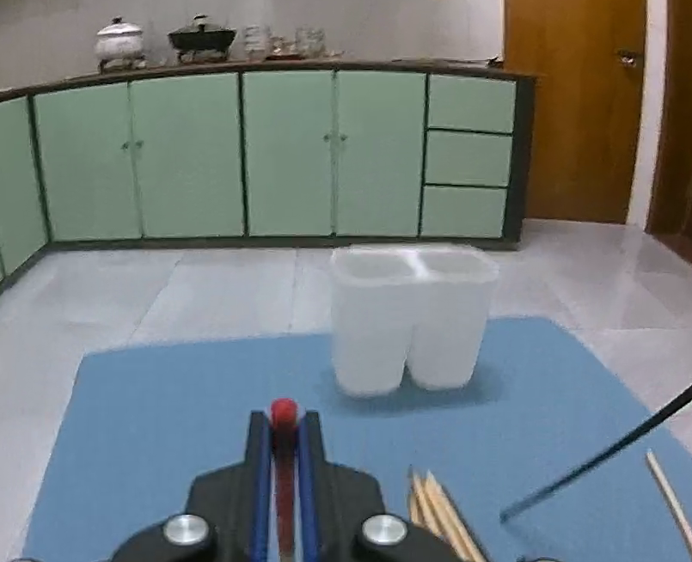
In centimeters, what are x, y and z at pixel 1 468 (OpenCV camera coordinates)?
(-80.1, 44.2, 99.2)

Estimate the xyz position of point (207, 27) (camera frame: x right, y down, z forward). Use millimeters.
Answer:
(-586, -1135, 2105)

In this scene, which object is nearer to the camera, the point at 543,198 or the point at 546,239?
the point at 546,239

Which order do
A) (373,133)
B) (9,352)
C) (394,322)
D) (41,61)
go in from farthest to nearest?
(41,61) > (373,133) > (9,352) > (394,322)

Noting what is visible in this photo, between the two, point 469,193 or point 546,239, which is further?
point 546,239

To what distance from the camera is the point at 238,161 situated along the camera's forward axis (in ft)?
7.046

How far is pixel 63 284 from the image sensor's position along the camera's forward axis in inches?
75.75

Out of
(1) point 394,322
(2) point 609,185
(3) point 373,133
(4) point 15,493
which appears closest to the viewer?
(1) point 394,322

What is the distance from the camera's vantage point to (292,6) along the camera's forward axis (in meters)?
2.376

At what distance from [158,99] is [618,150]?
2494 mm

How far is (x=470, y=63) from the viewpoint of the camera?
2134 millimetres

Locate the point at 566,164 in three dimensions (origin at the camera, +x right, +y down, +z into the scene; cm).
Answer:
(126.1, -66.2, 277.9)

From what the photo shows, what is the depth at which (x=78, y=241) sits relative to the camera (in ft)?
7.394

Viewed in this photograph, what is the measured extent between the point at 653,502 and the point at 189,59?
2.394 m

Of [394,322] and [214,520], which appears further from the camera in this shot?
[394,322]

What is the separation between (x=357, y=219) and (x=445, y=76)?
28.53 inches

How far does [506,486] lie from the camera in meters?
0.396

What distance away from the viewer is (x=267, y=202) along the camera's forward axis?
222.9cm

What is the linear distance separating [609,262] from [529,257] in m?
0.431

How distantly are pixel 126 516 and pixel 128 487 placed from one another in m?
0.033

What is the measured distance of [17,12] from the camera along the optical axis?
7.328ft

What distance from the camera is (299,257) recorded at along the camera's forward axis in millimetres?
2228

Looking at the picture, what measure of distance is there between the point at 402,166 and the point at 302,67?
0.582m
